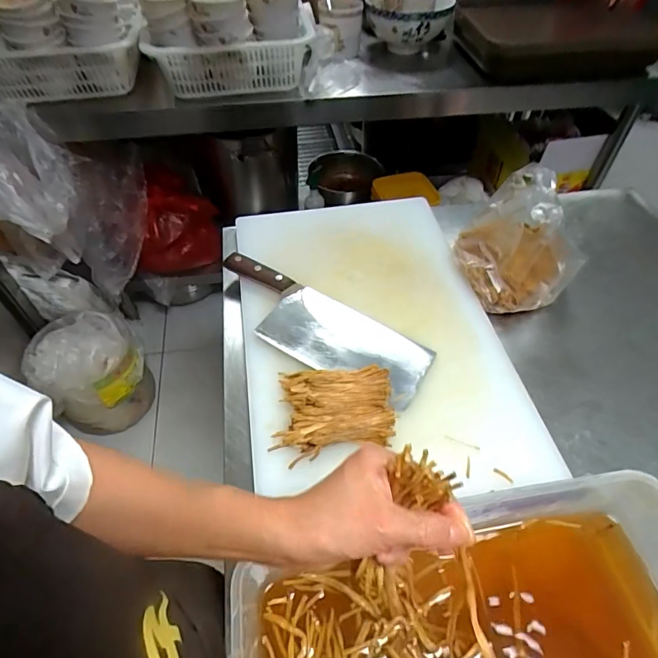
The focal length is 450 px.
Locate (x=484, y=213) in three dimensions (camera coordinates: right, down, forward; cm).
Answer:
(24.5, -18.2, 70.0)

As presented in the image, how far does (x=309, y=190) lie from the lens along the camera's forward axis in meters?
1.636

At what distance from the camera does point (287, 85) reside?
1187 mm

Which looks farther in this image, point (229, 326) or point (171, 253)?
point (171, 253)

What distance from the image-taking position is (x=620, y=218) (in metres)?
0.780

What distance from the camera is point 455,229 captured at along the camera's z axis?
85.3 centimetres

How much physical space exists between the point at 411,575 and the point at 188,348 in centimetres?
134.5

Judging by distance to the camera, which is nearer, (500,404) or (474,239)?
(500,404)

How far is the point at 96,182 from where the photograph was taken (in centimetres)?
120.6

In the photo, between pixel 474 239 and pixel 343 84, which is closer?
pixel 474 239

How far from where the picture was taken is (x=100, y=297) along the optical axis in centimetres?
143.5

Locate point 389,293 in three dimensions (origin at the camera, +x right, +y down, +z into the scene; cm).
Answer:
(9.0, -5.3, 66.4)

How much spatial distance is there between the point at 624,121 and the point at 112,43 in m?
1.483

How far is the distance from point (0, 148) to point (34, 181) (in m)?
0.103

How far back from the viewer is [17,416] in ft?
0.802

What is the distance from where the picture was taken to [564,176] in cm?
151.7

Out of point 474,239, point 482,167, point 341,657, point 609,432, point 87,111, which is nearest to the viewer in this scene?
point 341,657

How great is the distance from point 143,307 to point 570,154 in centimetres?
160.6

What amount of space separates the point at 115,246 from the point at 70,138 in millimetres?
310

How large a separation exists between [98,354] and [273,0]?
105.4cm

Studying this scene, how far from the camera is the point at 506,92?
1.221 m

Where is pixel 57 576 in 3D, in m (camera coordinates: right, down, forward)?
(-0.144, 0.131, 0.236)

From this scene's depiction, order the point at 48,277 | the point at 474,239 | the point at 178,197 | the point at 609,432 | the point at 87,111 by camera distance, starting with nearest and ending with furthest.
the point at 609,432 < the point at 474,239 < the point at 87,111 < the point at 48,277 < the point at 178,197
